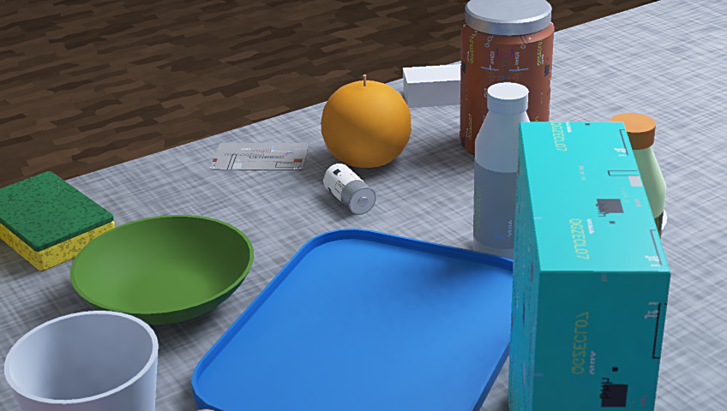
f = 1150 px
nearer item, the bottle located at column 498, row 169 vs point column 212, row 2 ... the bottle located at column 498, row 169
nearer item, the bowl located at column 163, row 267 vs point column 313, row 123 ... the bowl located at column 163, row 267
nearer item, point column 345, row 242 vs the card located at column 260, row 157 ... point column 345, row 242
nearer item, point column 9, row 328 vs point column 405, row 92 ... point column 9, row 328
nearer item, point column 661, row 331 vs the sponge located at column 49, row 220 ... point column 661, row 331
